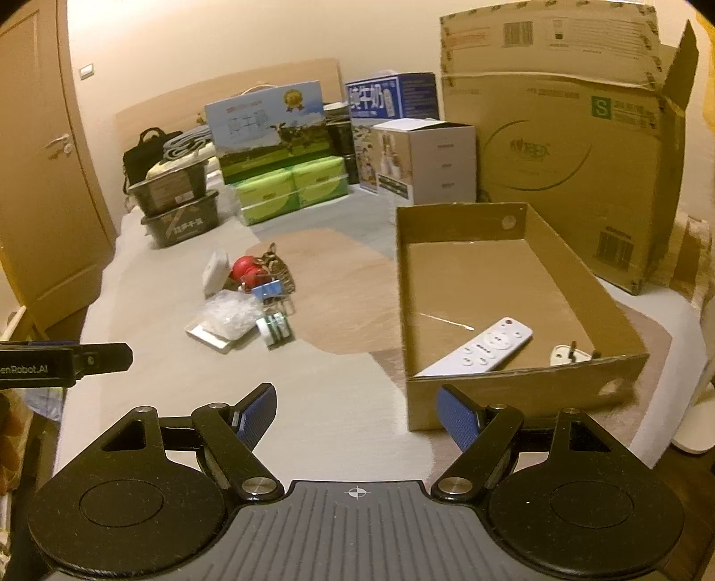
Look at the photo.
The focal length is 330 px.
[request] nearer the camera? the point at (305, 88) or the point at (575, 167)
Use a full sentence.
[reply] Of the point at (305, 88) and the point at (575, 167), the camera is closer to the point at (575, 167).
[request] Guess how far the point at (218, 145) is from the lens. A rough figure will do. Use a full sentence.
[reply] Measured from the camera, the point at (218, 145) is 63 centimeters away.
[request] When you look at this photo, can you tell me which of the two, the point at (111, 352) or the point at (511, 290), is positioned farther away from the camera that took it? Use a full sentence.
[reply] Of the two, the point at (111, 352) and the point at (511, 290), the farther is the point at (511, 290).
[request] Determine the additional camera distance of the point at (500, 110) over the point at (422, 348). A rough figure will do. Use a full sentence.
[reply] The front-to-back separation from the point at (422, 348) back to the point at (500, 110) is 8 centimeters.
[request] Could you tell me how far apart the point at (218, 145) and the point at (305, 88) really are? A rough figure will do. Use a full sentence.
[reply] The distance separating the point at (218, 145) and the point at (305, 88) is roughly 24 centimeters.
